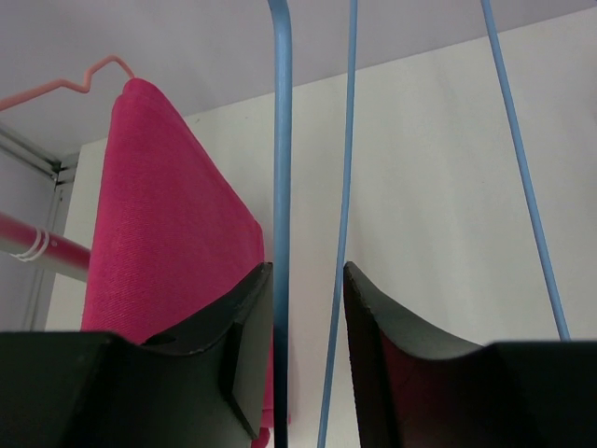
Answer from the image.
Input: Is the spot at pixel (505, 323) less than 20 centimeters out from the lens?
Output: Nope.
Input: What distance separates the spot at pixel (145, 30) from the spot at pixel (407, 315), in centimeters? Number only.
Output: 51.4
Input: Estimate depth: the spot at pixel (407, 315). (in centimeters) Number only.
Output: 9.2
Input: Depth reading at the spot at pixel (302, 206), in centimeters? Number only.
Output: 48.3
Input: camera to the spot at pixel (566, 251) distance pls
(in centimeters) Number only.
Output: 38.1
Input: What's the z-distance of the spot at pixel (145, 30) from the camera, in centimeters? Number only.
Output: 46.2
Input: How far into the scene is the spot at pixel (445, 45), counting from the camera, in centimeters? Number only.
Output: 52.3
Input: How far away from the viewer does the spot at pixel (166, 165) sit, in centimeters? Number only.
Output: 26.3
